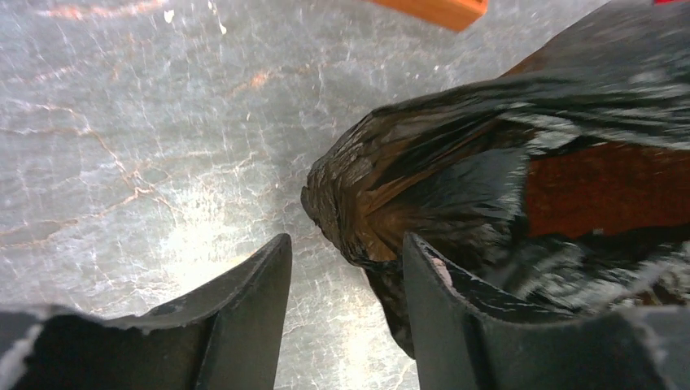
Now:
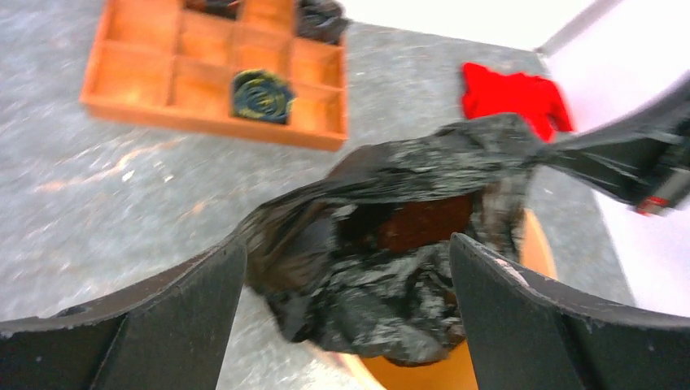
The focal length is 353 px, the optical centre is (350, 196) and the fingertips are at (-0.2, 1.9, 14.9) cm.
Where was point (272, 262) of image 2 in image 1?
[380, 204]
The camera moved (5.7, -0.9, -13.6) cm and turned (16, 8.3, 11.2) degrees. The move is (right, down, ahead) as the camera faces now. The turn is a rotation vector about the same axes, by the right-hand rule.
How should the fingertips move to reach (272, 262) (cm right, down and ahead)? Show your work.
Match in image 1: (380, 204)
Lens distortion: small
Corrected for the turn = (380, 204) rotated by (-16, -8.3, -11.2) degrees = (340, 304)
Parallax in x = 340 − 272 = 68 px
Pixels from centre = 340 − 350 = -10 px
Depth = (focal length × move right − pixels from centre × move ahead) ÷ parallax = (353 × 5.7 − (-10) × (-13.6)) ÷ 68 = (2012.1 − 136) ÷ 68 = 1876.1 ÷ 68 = 27.6 cm
Right of the camera = (x − centre x) × depth ÷ focal length = (272 − 350) × 27.6 ÷ 353 = -6.1 cm
Down from the camera = (y − centre y) × depth ÷ focal length = (262 − 196) × 27.6 ÷ 353 = 5.2 cm
Offset = (right, down, depth) − fingertips = (-6.1, 5.2, 27.6) − (-0.2, 1.9, 14.9) = (-5.9, 3.3, 12.7) cm
Between the fingers? no
